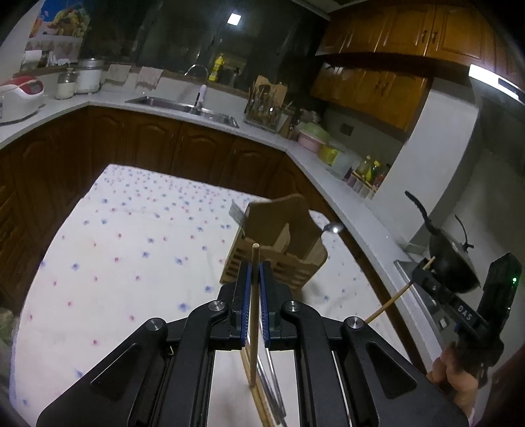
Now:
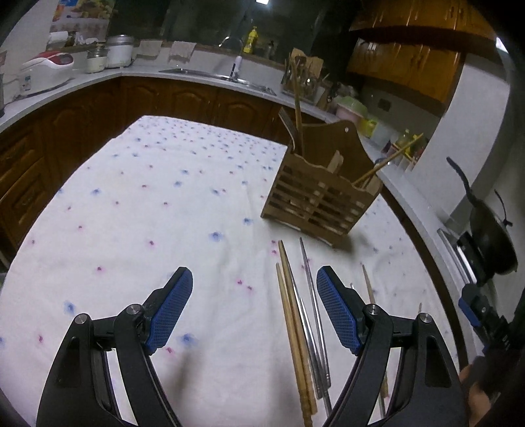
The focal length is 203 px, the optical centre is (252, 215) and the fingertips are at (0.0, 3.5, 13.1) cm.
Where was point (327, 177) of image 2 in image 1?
[275, 255]
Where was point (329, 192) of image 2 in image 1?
[277, 265]
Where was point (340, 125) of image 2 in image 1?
[287, 201]
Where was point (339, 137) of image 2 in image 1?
[287, 212]
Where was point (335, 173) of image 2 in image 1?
[282, 252]
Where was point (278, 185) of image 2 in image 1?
[232, 261]
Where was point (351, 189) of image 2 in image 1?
[297, 263]
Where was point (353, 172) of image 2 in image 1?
[302, 244]
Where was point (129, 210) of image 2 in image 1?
[107, 285]
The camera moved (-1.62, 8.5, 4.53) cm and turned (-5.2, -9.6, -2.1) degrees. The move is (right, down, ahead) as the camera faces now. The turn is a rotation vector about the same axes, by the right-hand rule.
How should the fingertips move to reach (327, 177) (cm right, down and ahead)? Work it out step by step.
Match in image 1: (275, 255)
Lens distortion: small
With the camera's turn undone = (275, 255) rotated by (5.2, 9.6, 2.1) degrees = (309, 239)
Disparity in y = 239 - 177 = 62 px
Pixels from centre = 239 - 215 = 24 px
Depth = (focal length * move down - pixels from centre * move ahead) / disparity = (203 * 8.5 - 24 * 4.53) / 62 = (1725.5 - 108.72) / 62 = 1616.78 / 62 = 26.1 cm
Right of the camera ≈ 10.2 cm
Down from the camera ≈ -5.3 cm
Offset = (right, down, depth) - fingertips = (10.2, -5.3, 26.1) - (0.0, 3.5, 13.1) = (10.2, -8.8, 13.0) cm
Between the fingers? no
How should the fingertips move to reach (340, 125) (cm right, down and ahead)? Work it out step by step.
Match in image 1: (287, 201)
Lens distortion: too large to triangulate
Estimated depth ≈ 26.2 cm
Right of the camera ≈ 13.1 cm
Down from the camera ≈ -13.5 cm
Offset = (right, down, depth) - fingertips = (13.1, -13.5, 26.2) - (0.0, 3.5, 13.1) = (13.1, -17.0, 13.1) cm
Between the fingers? no
